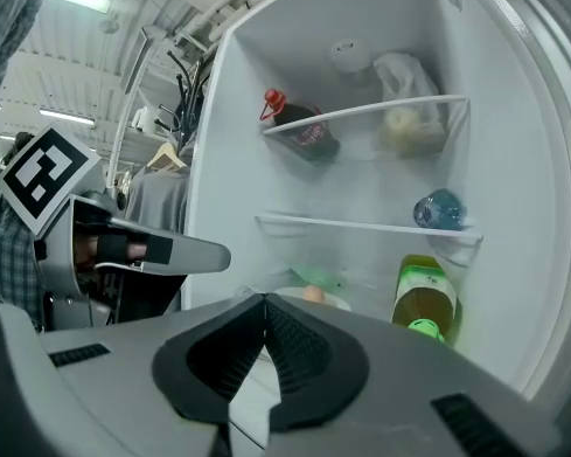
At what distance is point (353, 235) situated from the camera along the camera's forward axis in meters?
0.538

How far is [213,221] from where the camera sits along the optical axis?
310mm

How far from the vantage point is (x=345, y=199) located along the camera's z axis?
1.811 feet

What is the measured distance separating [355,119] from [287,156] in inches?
11.19

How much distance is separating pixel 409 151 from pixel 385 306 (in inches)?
15.37

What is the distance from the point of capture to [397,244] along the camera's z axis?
463 millimetres

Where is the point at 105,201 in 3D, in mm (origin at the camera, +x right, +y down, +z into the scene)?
(-110, -14, 76)

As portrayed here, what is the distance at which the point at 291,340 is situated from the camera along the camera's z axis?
0.080 meters

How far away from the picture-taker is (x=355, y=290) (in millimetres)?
464

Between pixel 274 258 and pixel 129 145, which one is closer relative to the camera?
pixel 274 258

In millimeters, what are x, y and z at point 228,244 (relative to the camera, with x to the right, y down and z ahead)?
(-115, 34, 344)

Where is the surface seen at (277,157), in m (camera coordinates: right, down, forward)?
(-0.019, -0.185, 0.436)

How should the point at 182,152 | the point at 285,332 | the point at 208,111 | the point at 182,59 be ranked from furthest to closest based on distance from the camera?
the point at 182,59
the point at 182,152
the point at 208,111
the point at 285,332

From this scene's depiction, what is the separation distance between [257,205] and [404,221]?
1.319 ft

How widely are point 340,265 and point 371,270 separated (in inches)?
3.86

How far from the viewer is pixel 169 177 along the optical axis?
553mm

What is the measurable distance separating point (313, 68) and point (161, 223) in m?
0.681

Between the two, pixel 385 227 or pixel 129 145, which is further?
pixel 129 145

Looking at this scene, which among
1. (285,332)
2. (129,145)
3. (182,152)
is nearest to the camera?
(285,332)

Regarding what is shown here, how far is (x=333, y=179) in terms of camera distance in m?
0.573

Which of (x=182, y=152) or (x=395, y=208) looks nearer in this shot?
(x=395, y=208)

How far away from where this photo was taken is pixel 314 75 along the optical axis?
38.9 centimetres

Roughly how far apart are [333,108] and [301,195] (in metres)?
0.317
